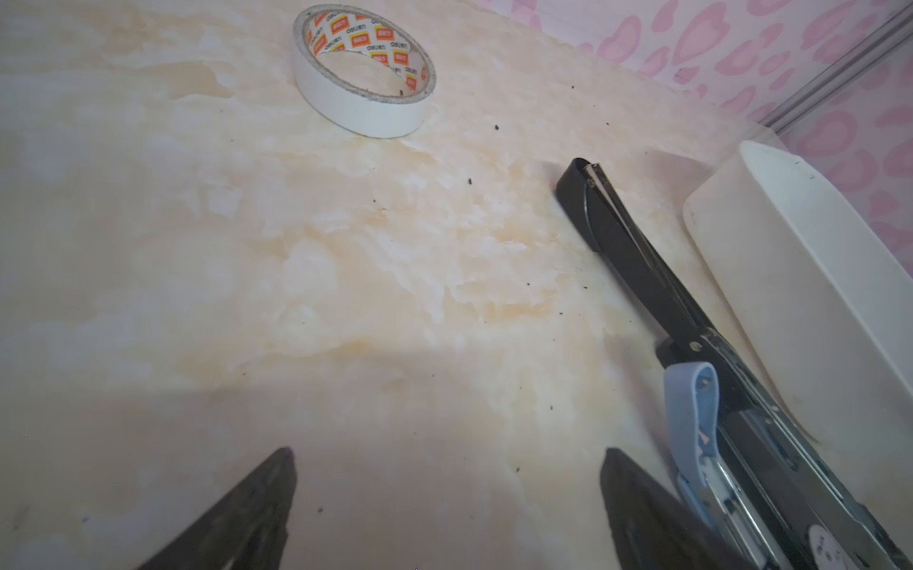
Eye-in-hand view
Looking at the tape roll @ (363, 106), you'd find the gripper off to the right in this shot.
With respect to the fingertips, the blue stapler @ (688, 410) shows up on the right side of the frame.
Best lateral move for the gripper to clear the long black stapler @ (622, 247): left.
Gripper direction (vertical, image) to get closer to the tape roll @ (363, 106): up.
